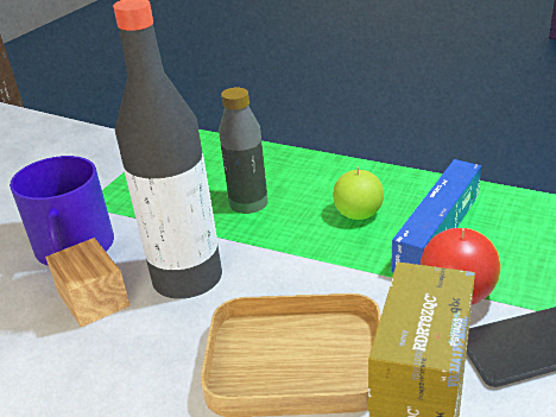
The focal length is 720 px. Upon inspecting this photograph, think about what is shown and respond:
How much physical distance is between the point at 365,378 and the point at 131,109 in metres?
0.32

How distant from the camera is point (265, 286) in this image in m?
0.78

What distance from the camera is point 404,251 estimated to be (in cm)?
74.9

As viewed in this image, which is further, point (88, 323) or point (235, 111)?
point (235, 111)

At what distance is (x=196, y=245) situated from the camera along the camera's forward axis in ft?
2.43

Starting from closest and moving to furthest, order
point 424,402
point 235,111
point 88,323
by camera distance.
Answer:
point 424,402
point 88,323
point 235,111

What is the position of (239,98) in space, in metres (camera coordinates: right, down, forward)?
(-0.042, -0.123, 0.815)

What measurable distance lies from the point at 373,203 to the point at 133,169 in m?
0.28

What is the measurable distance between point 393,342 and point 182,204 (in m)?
0.31

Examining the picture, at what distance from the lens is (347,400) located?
617mm

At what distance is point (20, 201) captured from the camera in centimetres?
79.4

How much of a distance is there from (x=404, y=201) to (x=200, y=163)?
0.29 metres

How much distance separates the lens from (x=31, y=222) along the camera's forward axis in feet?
2.64

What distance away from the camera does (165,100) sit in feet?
2.18

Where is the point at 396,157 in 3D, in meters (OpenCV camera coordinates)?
(0.419, -0.182, 2.521)

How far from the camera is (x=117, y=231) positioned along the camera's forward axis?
34.79 inches

